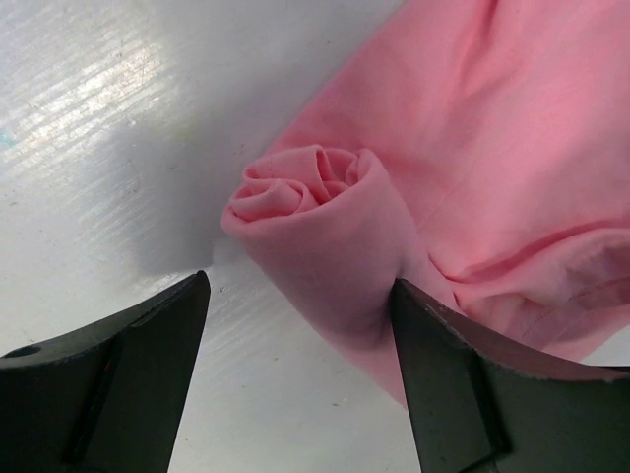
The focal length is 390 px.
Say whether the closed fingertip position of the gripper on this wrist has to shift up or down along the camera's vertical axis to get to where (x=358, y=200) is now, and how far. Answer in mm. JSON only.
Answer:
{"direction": "up", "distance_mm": 31}

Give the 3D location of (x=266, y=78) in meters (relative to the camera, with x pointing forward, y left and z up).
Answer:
(0.138, 0.017, 0.058)

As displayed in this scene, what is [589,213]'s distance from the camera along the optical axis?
192mm

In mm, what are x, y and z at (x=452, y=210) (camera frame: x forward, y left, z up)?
(175, -63, 13)

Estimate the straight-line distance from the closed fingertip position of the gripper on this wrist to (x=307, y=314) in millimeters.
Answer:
13

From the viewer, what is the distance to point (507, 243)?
188 mm

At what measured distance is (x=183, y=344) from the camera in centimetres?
12.3

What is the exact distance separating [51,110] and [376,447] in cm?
24.6

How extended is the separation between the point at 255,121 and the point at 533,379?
12.2cm

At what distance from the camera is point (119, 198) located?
0.143 metres

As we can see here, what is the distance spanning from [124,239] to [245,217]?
0.169 ft

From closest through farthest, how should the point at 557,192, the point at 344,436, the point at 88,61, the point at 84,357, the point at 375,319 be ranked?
the point at 84,357 < the point at 88,61 < the point at 375,319 < the point at 557,192 < the point at 344,436

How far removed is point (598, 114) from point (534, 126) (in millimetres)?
32

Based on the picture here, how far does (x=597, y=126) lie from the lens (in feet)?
0.571

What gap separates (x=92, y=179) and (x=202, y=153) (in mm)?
40

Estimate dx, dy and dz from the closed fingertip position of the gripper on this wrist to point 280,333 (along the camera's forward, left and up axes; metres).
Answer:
(0.038, 0.010, -0.028)

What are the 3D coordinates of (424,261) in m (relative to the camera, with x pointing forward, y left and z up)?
(0.174, -0.050, -0.010)

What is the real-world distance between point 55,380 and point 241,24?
118mm

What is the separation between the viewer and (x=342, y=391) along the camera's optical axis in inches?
8.44

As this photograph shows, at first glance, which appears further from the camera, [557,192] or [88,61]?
[557,192]

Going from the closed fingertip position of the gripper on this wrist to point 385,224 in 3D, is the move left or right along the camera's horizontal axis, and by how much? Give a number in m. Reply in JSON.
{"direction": "right", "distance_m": 0.033}

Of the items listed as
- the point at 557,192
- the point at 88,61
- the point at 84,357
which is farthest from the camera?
the point at 557,192

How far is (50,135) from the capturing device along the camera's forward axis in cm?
12.9

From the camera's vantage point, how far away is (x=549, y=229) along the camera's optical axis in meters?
0.190

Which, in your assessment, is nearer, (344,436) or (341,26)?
(341,26)

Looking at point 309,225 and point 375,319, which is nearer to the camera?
point 309,225

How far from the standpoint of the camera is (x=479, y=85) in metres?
0.154
